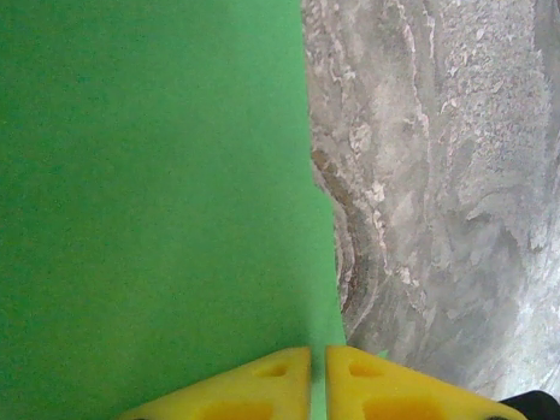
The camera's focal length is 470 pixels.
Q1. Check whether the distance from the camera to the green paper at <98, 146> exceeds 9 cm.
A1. nope

